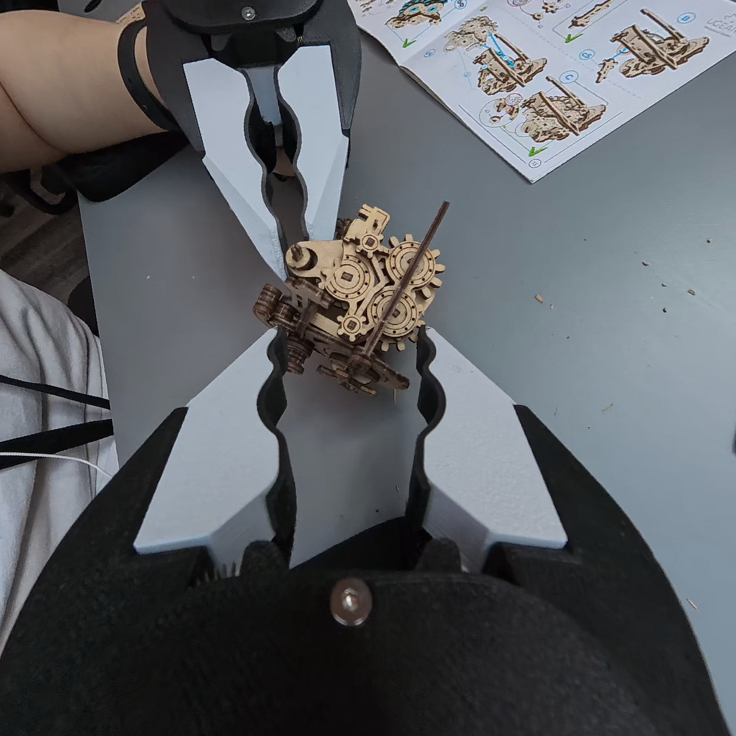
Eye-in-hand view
Question: Looking from the camera, how much further away is the surface at <489, 162> than the surface at <473, 479>? Use m. Round it.
Answer: 0.14 meters

Question: Judge whether the surface at <556, 452> lies more than 0.032 meters away from the camera. Reply YES or NO.
Answer: YES

Question: So how far away from us is the surface at <157, 201> in this picture? Use m. Round it.
Answer: 0.30 meters

Question: Estimate how far from the lens the surface at <157, 276> is. Use m. Round it.
Answer: 0.27 meters

Question: Which one is more in the foreground, the surface at <64, 231> or the surface at <6, 60>?
Answer: the surface at <6, 60>

